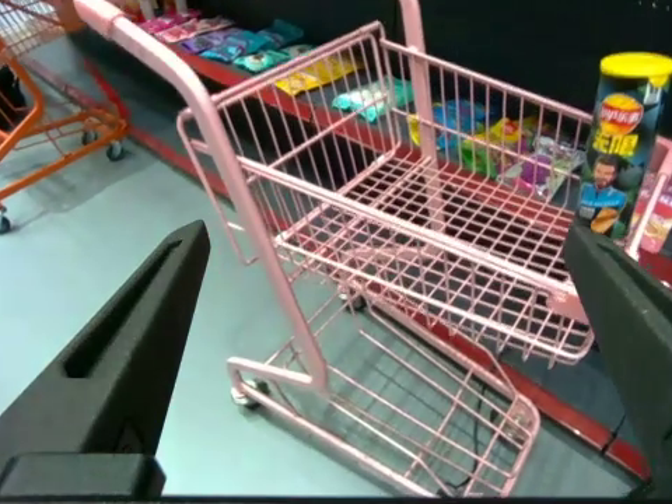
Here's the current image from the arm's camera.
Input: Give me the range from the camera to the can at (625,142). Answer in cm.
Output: 46
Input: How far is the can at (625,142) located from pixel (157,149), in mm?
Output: 1781
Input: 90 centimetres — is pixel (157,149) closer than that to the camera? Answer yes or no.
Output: no
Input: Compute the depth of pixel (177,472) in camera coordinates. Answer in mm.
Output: 992
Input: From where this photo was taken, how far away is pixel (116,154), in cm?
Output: 190
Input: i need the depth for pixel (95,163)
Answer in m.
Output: 1.91
